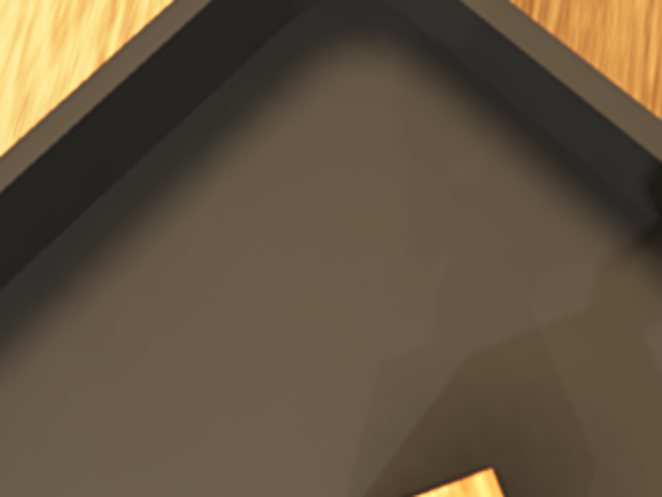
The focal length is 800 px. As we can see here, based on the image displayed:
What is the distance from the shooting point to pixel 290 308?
20.8cm

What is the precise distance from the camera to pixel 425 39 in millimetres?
223

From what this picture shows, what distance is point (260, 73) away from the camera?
230 millimetres

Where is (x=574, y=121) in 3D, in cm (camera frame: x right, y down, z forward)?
(5.9, -3.1, 19.0)

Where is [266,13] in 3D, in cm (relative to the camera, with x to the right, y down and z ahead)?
(-1.7, -6.5, 22.2)

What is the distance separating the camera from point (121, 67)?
20.2 cm

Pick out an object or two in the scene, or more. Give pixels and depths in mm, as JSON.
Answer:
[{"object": "tray", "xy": [375, 337], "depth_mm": 202}]

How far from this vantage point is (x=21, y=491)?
208mm

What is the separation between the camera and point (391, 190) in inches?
8.35

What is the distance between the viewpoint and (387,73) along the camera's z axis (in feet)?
0.729

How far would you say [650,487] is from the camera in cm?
17.9
